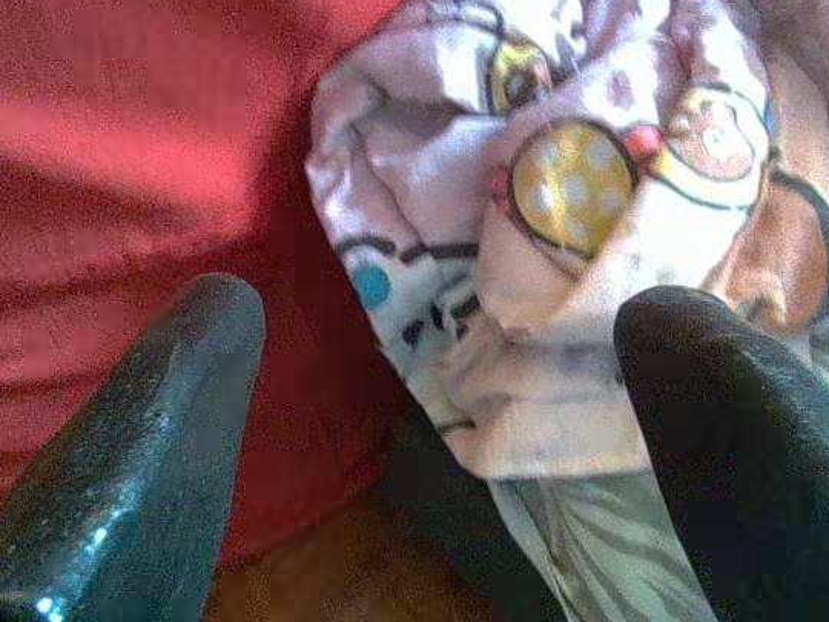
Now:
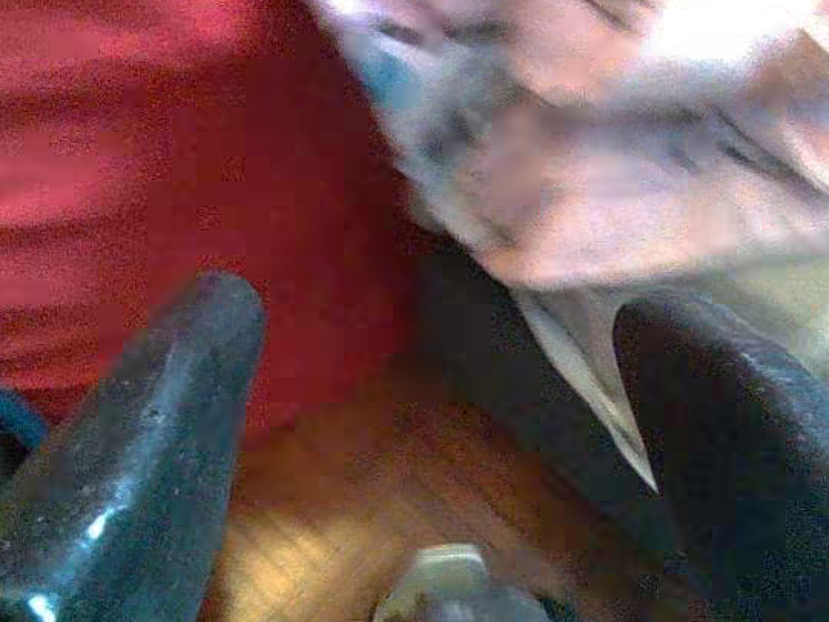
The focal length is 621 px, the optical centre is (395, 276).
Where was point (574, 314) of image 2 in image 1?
[530, 491]
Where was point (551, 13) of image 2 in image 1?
[511, 255]
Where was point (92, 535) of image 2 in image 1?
on the gripper
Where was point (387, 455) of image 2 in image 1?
[346, 600]
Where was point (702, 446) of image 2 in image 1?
on the gripper
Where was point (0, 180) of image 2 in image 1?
[19, 345]
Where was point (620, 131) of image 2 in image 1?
[568, 350]
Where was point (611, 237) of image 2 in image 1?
[558, 440]
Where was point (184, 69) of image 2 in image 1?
[196, 255]
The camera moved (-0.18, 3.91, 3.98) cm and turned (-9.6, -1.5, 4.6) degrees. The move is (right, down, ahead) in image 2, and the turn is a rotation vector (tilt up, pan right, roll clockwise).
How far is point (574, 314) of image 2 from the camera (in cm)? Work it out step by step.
In image 1: (530, 491)
Lens distortion: small
Corrected for the turn = (530, 491) rotated by (9.6, 1.5, -4.6) degrees = (553, 369)
Shift in y = 369 - 314 = 55 px
Pixels from centre = 369 - 276 = 93 px
Depth = (focal length * move down - pixels from centre * move ahead) / shift = (621 * 3.91 - 93 * 3.98) / 55 = (2428.11 - 370.14) / 55 = 2057.97 / 55 = 37.4 cm
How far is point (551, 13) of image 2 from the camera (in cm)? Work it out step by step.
In image 1: (511, 255)
Lens distortion: small
Corrected for the turn = (511, 255) rotated by (9.6, 1.5, -4.6) degrees = (524, 139)
Shift in y = 139 - 13 = 126 px
Pixels from centre = 139 - 276 = -137 px
Depth = (focal length * move down - pixels from centre * move ahead) / shift = (621 * 3.91 - (-137) * 3.98) / 126 = (2428.11 - (-545.26)) / 126 = 2973.37 / 126 = 23.6 cm
